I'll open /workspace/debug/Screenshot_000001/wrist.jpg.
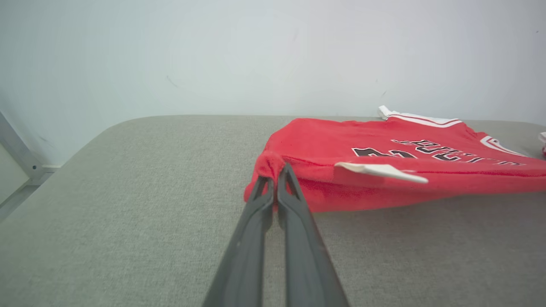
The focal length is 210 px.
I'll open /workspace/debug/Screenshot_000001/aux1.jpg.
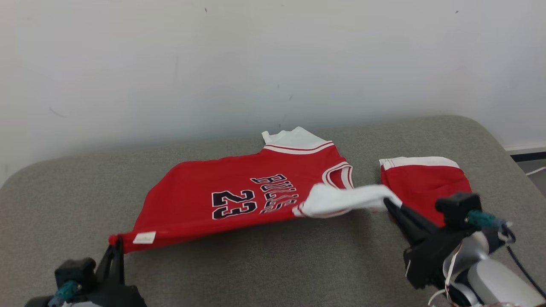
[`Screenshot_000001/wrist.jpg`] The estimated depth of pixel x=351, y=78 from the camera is 21 in.
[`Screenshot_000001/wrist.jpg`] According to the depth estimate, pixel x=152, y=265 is 7 in from the camera.
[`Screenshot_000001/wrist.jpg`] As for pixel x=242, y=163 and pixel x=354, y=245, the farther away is pixel x=242, y=163.
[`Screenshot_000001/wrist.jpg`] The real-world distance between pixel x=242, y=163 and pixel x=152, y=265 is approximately 6 in.
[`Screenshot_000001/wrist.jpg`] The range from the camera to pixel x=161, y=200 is 9 in.
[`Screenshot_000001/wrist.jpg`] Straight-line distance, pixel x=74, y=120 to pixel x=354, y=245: 30 in.
